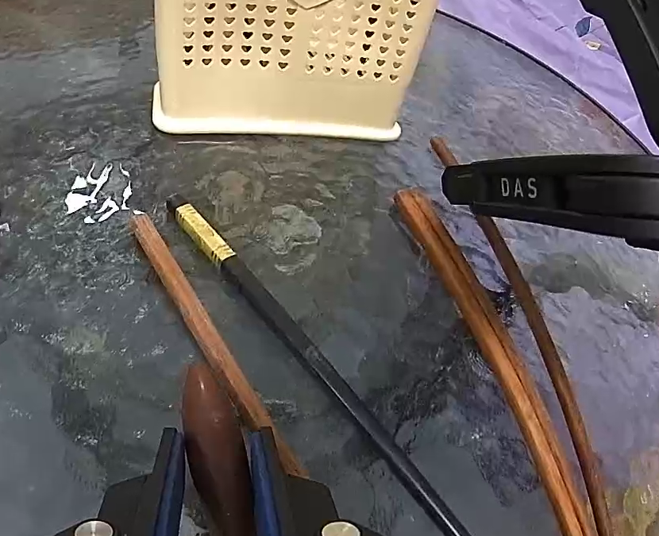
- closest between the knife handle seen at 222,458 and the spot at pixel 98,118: The knife handle seen at 222,458.
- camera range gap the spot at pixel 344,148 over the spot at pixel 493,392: 0.087 metres.
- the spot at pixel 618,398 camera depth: 0.179 metres.
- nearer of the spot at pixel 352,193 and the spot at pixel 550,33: The spot at pixel 352,193.
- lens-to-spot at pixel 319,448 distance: 0.134 metres.
